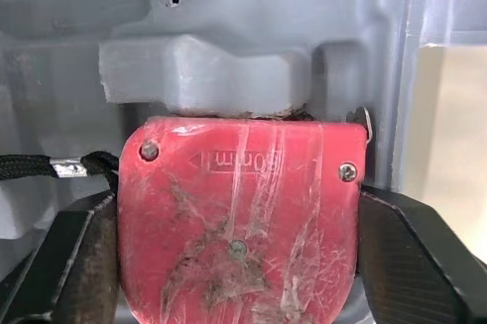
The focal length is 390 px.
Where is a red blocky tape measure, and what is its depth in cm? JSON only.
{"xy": [239, 208], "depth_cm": 8.7}
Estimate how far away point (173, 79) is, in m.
0.092
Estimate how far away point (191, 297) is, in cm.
8.9
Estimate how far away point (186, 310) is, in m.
0.089
